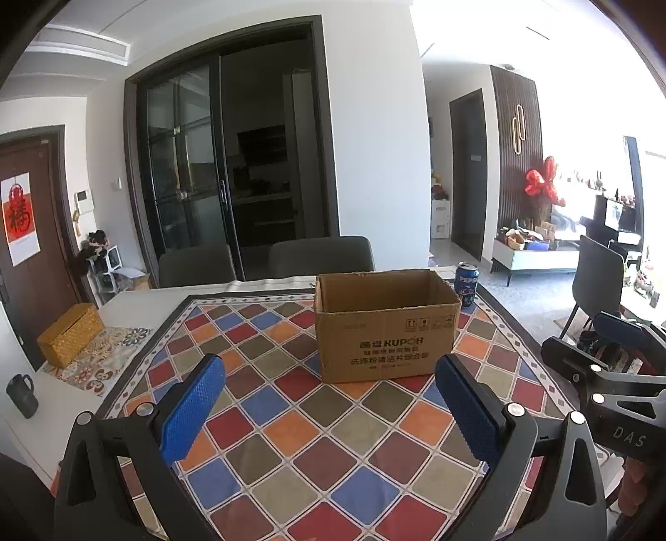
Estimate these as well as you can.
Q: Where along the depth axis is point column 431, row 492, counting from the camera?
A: I'd estimate 0.222 m.
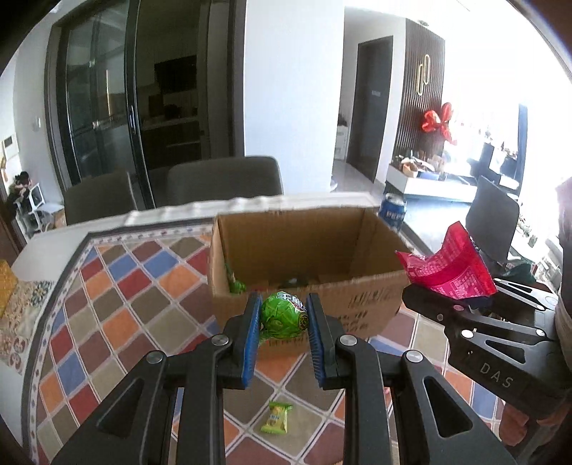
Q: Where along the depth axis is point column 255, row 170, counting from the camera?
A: I'd estimate 0.648 m.
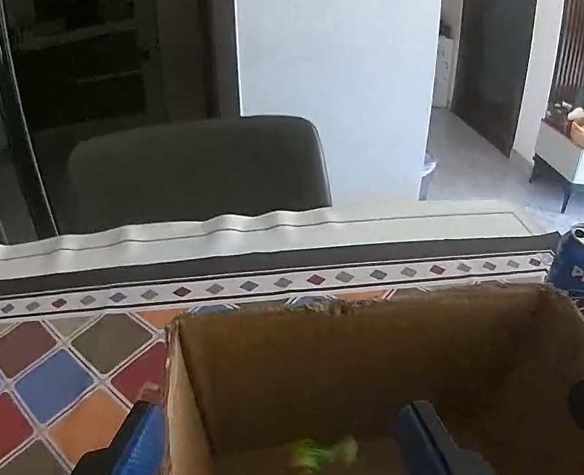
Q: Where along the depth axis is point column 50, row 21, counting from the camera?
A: I'd estimate 2.653 m.
